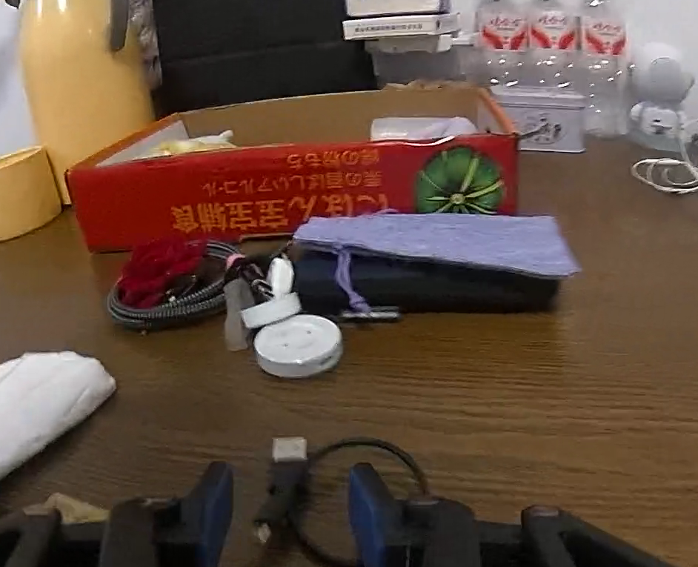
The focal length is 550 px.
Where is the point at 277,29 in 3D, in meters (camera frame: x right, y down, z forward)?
(-0.075, -0.293, 0.582)

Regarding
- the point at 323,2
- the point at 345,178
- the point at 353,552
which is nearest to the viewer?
the point at 353,552

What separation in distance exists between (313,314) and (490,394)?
105 millimetres

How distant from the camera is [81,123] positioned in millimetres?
507

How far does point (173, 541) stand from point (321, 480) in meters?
0.109

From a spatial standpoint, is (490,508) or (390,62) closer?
(490,508)

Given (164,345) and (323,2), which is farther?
(323,2)

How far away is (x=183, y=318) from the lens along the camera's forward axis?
0.290 metres

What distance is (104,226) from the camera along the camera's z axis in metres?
0.389

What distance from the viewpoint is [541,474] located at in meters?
0.181

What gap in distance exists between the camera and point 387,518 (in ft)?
0.315

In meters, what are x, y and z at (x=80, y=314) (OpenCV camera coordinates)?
(-0.168, 0.017, 0.318)

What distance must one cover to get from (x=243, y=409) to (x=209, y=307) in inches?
3.27

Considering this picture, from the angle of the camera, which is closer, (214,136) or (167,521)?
(167,521)

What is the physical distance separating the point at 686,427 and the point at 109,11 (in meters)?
0.589

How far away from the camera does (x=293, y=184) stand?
1.162 feet

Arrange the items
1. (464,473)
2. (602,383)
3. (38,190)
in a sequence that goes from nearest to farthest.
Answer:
(464,473) → (602,383) → (38,190)

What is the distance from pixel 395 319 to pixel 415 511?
184 mm

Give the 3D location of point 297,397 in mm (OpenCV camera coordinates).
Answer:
(-22, 48, 231)

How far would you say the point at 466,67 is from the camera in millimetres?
561

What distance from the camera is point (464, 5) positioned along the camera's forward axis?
617 millimetres

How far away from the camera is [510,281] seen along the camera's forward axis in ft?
0.874

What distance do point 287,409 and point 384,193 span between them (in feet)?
0.570
